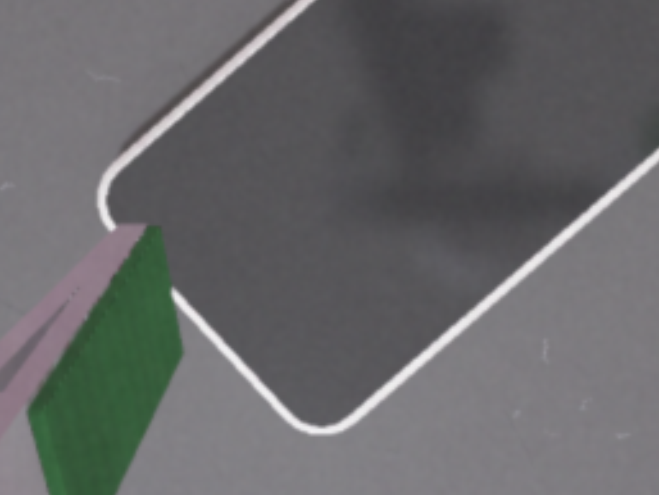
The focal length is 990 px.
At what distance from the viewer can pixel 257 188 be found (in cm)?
21.0

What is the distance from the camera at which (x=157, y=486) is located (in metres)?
0.235

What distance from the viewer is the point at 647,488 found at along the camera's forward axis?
0.221 meters

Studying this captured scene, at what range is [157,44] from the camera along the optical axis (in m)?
0.215

